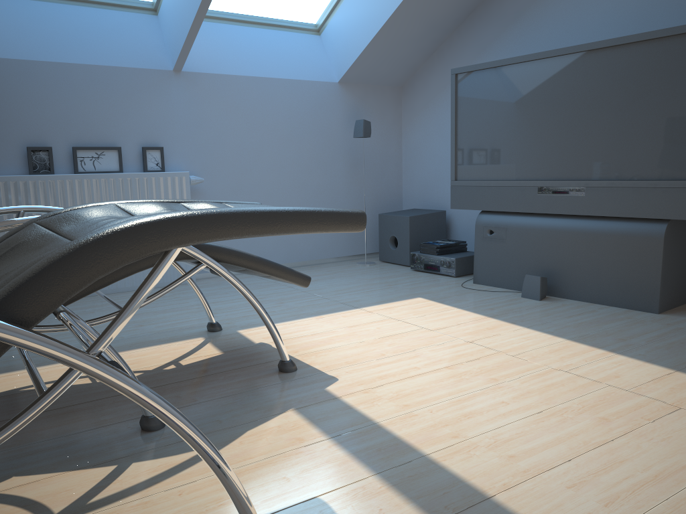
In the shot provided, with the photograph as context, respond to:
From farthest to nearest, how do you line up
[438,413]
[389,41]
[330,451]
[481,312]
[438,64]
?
[438,64]
[389,41]
[481,312]
[438,413]
[330,451]

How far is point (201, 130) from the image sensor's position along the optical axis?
4.33 m

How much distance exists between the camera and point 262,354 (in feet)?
8.47

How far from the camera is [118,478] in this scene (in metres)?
1.56

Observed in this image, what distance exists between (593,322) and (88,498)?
2.41 meters

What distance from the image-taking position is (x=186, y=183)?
4.18m

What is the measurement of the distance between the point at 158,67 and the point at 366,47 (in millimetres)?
1565

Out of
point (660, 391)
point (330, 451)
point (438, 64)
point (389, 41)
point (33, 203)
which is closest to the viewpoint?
point (330, 451)

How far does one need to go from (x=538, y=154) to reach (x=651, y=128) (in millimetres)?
666

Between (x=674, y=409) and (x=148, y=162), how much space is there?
3.45 metres

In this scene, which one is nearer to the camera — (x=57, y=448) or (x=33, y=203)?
(x=57, y=448)

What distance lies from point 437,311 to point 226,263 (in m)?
1.44

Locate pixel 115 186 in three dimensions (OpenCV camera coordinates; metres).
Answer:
(-1.50, -0.47, 3.92)

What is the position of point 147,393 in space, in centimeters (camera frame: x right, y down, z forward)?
(-35, 24, 106)

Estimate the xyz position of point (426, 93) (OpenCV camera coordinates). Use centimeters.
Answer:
(71, -139, 505)

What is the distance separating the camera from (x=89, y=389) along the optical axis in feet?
7.25

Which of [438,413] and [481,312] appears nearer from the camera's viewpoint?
[438,413]

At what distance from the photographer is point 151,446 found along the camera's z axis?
1736 mm

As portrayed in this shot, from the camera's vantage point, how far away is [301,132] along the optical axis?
4.79m

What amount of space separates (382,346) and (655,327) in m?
1.34

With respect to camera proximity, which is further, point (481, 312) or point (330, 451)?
point (481, 312)

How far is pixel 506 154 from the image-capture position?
378 centimetres

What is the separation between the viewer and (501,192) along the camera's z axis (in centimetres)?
382
